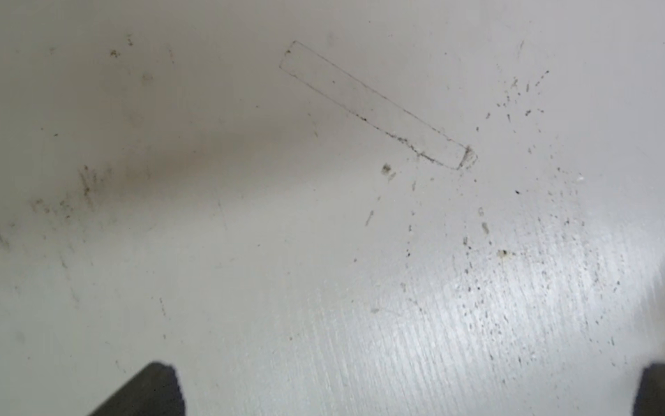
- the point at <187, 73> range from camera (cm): 17.9
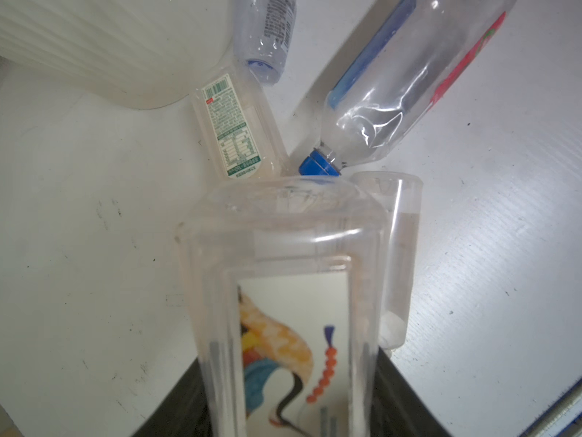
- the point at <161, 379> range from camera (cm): 27.8
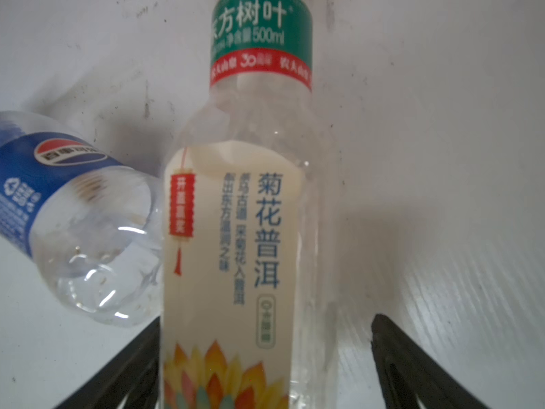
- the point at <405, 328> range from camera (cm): 11.6
